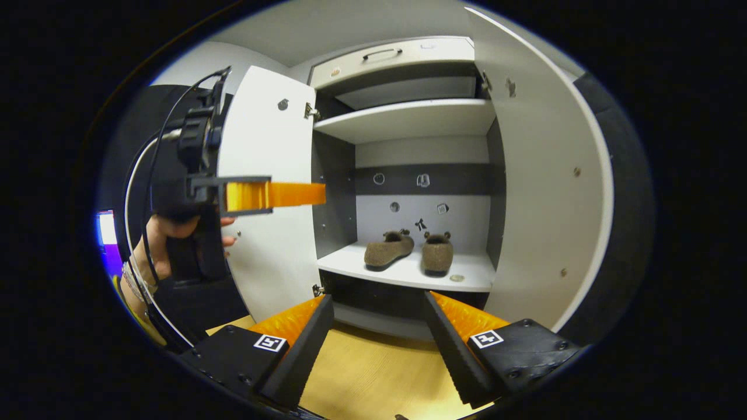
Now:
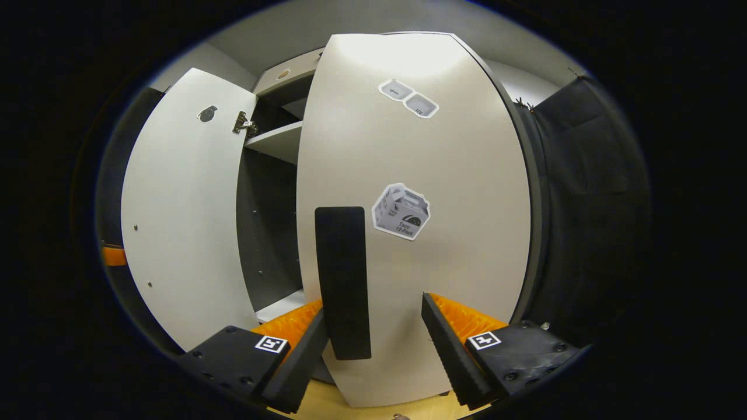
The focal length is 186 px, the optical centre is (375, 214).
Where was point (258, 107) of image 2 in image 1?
[317, 98]
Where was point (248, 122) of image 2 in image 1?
[314, 110]
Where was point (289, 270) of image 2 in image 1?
[345, 226]
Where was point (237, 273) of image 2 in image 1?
[308, 224]
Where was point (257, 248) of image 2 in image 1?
[323, 206]
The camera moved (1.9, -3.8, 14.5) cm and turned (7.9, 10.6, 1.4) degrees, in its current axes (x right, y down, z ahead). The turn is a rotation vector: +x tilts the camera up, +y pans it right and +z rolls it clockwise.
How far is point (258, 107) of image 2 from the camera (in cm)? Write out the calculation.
Same point in image 1: (317, 98)
Lens distortion: too large to triangulate
Depth by eye ≈ 32.4 cm
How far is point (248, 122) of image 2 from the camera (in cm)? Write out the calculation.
Same point in image 1: (314, 110)
Lens distortion: too large to triangulate
Depth by eye ≈ 30.1 cm
